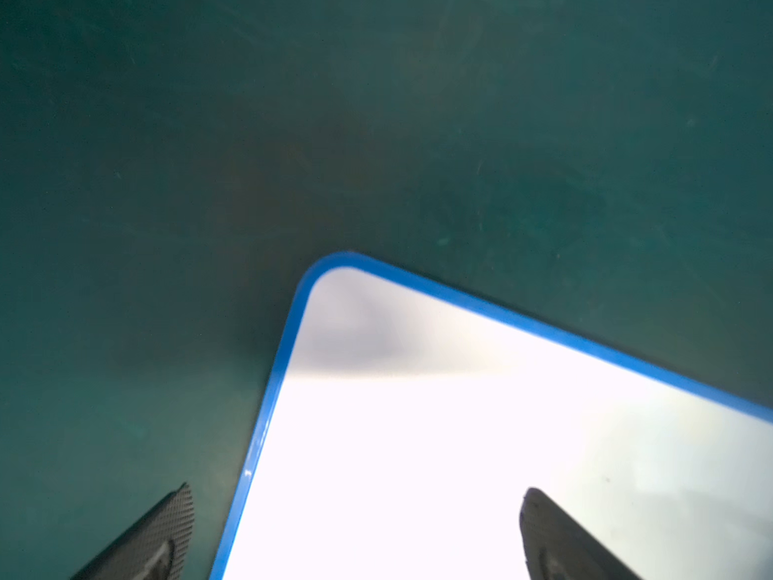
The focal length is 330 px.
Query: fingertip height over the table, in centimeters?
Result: 5 cm.
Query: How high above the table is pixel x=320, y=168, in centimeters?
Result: 0 cm.
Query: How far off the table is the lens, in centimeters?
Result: 14 cm.
